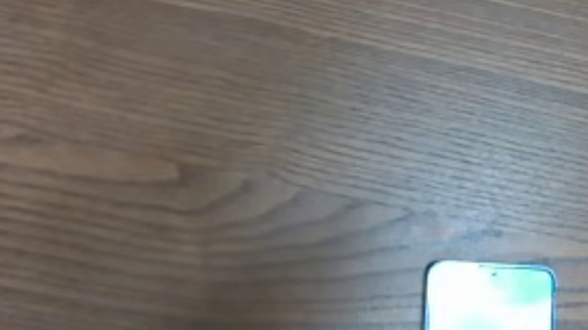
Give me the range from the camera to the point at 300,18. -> The camera is separated from the point at 300,18 by 41.3 centimeters.
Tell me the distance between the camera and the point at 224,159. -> The point at 224,159 is at a depth of 40.7 centimeters.
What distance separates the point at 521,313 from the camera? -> The point at 521,313 lies at roughly 38.5 centimeters from the camera.
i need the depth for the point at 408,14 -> In camera coordinates, the point at 408,14 has a depth of 41.2 centimeters.
